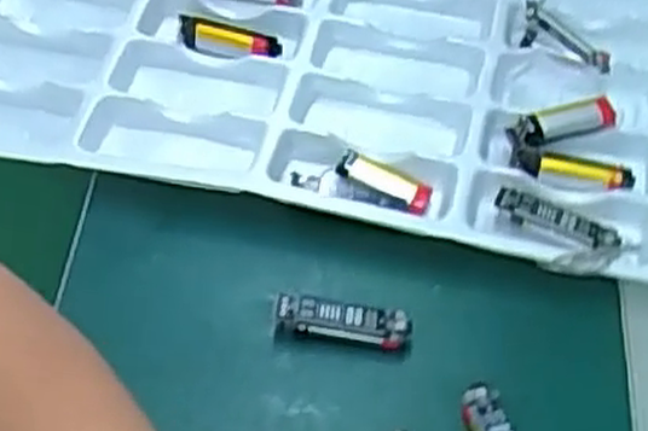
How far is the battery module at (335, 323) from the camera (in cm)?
48.5
